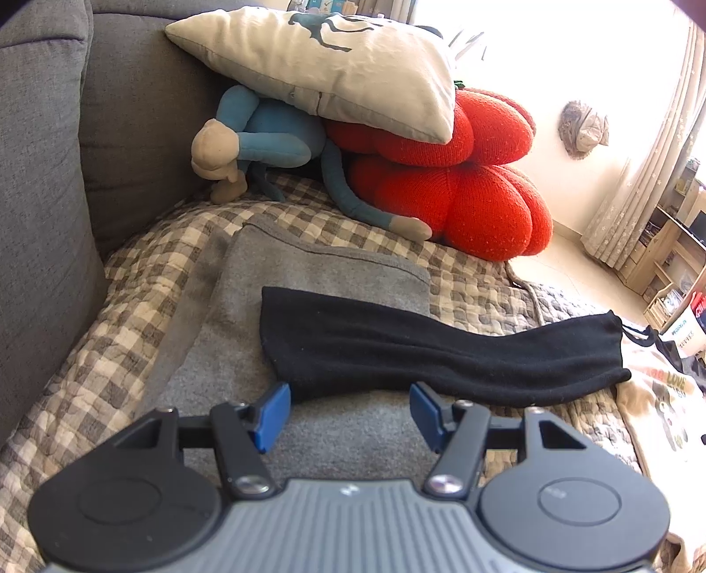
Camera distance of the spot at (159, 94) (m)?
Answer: 0.270m
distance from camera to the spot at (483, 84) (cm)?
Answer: 165.9cm
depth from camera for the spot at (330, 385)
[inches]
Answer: 7.0in
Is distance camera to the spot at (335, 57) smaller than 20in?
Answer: Yep
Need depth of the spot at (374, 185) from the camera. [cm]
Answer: 46.7cm
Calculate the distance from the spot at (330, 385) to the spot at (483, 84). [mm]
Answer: 2314mm
